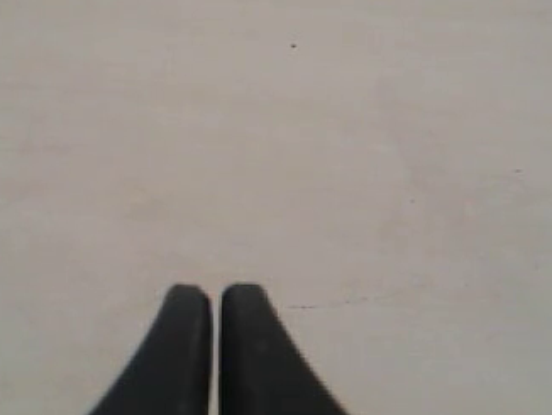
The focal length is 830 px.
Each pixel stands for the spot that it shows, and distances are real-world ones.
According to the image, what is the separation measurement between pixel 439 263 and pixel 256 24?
22.1 centimetres

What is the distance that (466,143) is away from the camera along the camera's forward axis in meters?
0.46

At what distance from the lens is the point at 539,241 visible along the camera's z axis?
41.0cm

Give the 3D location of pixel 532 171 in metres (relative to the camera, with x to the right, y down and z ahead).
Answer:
(0.135, -0.019, 0.451)

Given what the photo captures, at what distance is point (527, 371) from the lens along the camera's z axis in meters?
0.35

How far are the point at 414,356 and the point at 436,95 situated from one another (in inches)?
7.87

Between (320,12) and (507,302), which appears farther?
(320,12)

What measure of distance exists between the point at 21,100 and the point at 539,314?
0.905ft

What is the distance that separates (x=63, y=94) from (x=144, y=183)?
85mm

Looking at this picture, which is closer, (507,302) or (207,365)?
(207,365)

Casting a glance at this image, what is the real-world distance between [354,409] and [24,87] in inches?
9.84

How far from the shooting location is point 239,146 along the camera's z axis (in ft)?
1.42

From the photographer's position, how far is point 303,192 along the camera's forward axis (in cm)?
41.2

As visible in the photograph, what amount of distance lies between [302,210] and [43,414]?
0.15 meters

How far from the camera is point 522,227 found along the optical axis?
16.36 inches

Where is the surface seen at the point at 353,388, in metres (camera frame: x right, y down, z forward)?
(0.029, 0.068, 0.330)

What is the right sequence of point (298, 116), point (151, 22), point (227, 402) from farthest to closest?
point (151, 22) > point (298, 116) > point (227, 402)

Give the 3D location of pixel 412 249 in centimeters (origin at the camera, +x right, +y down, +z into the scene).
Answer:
(6.2, 1.9, 39.2)

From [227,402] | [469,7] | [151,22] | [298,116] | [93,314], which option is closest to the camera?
[227,402]

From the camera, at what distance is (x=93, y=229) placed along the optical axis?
373 mm

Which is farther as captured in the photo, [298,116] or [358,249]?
[298,116]

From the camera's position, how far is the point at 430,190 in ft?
1.40

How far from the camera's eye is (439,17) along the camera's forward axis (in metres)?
0.57
